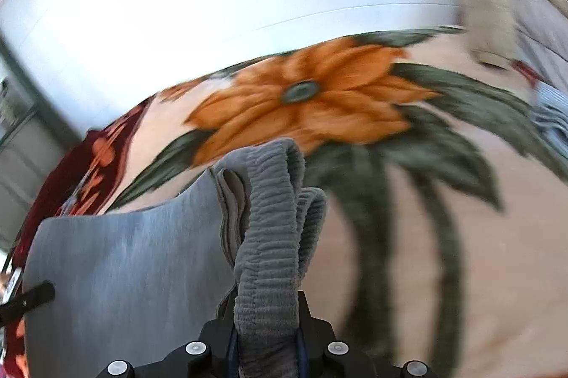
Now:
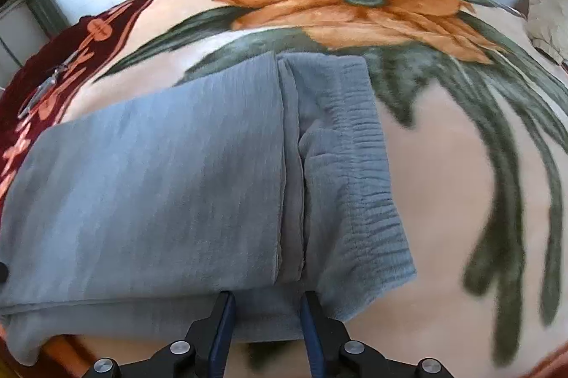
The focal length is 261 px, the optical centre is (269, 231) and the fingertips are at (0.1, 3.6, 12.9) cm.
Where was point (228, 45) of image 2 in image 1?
[192, 179]
